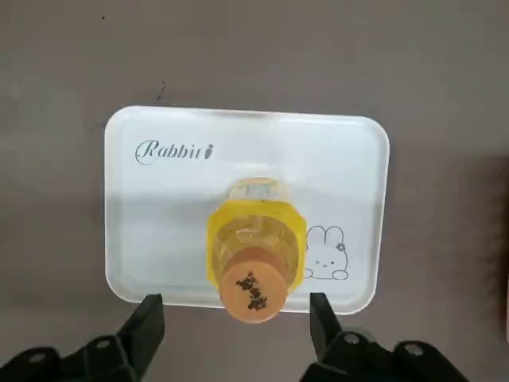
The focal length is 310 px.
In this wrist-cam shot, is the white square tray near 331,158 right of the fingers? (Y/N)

Y

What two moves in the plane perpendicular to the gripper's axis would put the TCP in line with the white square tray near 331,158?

It's 0.091 meters to the right and 0.070 meters up.

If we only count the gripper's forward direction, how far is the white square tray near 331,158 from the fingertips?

Something like 0.191 meters.

